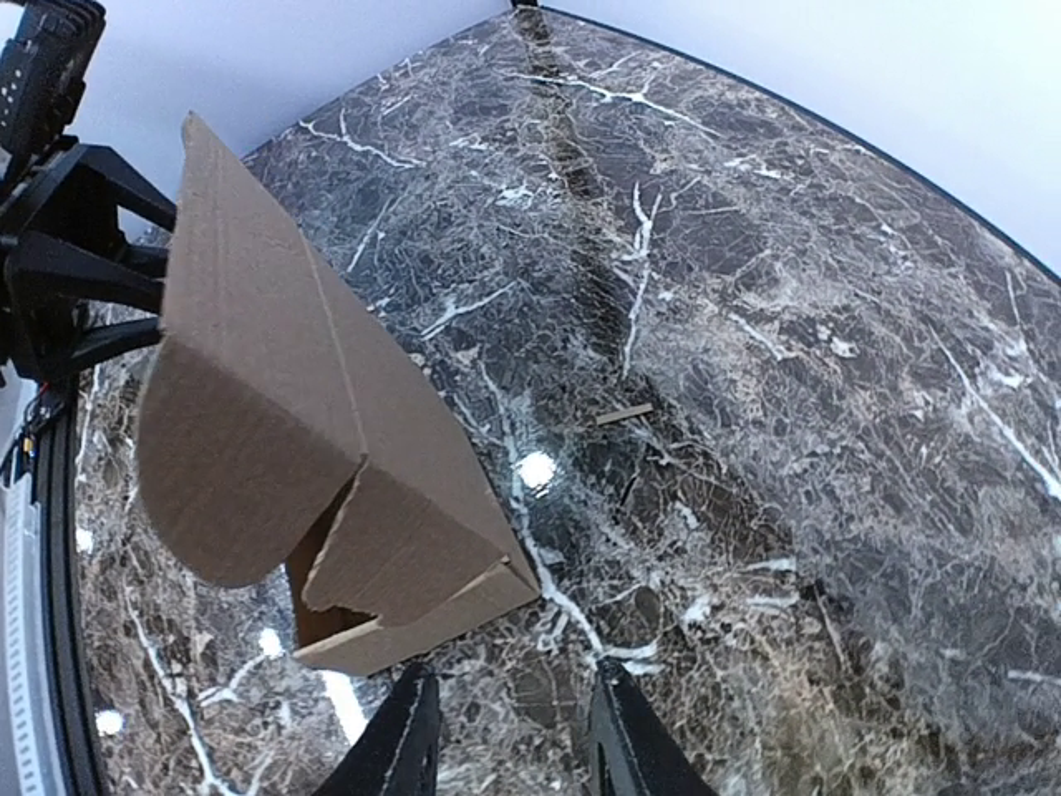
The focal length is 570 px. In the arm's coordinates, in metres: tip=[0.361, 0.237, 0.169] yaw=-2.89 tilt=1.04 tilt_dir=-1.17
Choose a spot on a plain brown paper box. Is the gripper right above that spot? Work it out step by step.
Plain brown paper box: at (362, 529)
Spot straight below the gripper: (610, 708)
Error right in the image ≈ -0.057 m
Error up in the image ≈ 0.049 m
Image right, in the arm's axes = (cos(yaw), sin(yaw)) = (cos(-2.89), sin(-2.89)) = (-0.969, -0.249)
Image up, in the arm's axes = (-sin(yaw), cos(yaw)) = (0.249, -0.969)
Move = error right · image right + error up · image up = -0.057 · (-0.969, -0.249) + 0.049 · (0.249, -0.969) = (0.067, -0.033) m
Target = tip + move = (0.361, 0.237) + (0.067, -0.033) = (0.428, 0.204) m
Distance to move = √(0.067² + (-0.033)²) = 0.075 m
Lined up (within 0.02 m)? 0.075 ≥ 0.02, so no
